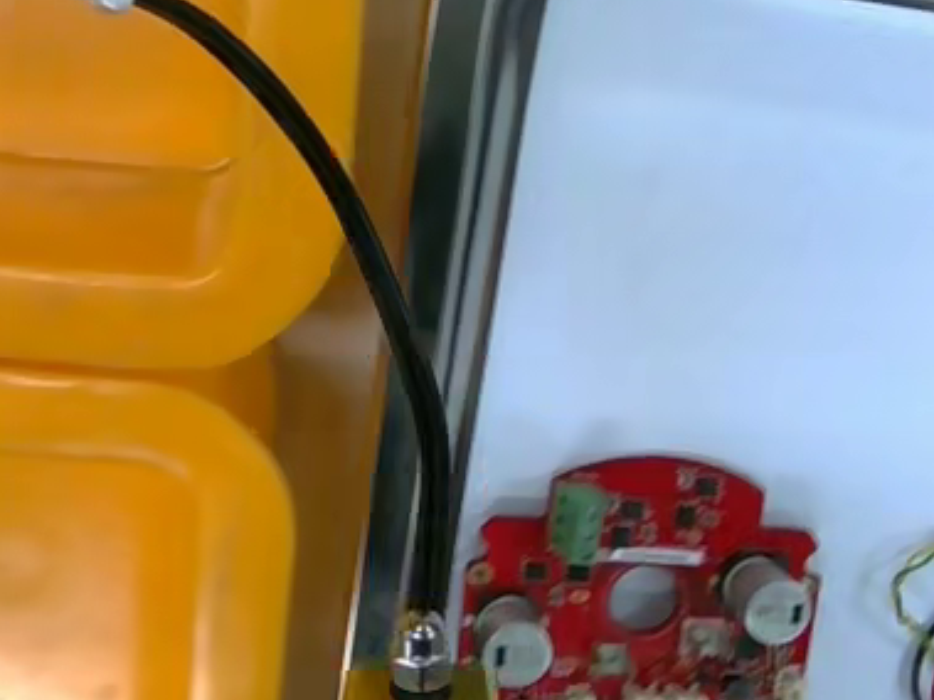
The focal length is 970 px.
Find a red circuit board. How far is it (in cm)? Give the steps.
Position in the image: (676, 696)
Opposite edges: (465, 600), (806, 649)
Size in the image = sqrt((806 - 465)^2 + (649 - 600)^2) = 345 px
Real size: about 9.0 cm
Distance = focal length * real size / size in the image = 970 * 9.0 / 345 = 25.3 cm
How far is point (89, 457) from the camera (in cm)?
15.3
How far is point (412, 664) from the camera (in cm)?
9.7
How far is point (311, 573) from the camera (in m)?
0.236
